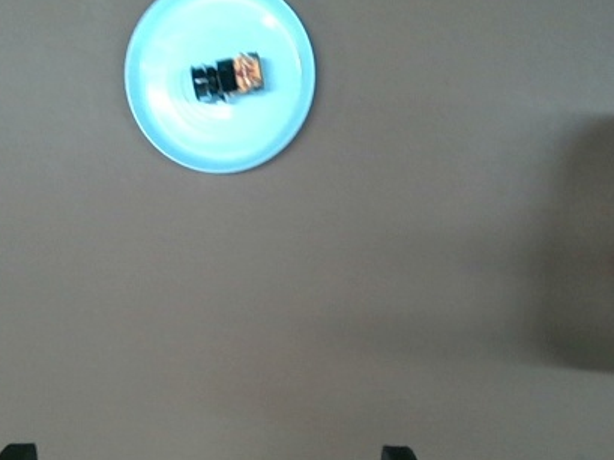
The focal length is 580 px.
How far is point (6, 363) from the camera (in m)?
0.65
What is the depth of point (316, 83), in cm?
57.5
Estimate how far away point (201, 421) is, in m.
0.64
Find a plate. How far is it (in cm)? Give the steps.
Pixel: (213, 18)
Edge pixels: (125, 74), (314, 74)
Apparent size = 314 - 125 = 189 px
True size ≈ 18.6 cm
Depth = focal length × true size / apparent size = 580 × 18.6 / 189 = 57.1 cm
